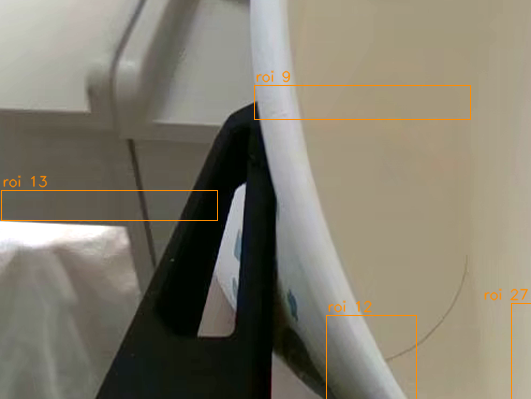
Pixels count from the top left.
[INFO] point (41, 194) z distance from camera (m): 0.453
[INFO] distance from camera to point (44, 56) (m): 0.440
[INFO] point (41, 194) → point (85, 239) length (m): 0.258
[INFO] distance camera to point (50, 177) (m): 0.443
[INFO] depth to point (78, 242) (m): 0.703
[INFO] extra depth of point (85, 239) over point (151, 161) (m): 0.282
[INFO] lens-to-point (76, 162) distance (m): 0.431
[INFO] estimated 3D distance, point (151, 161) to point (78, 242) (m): 0.310
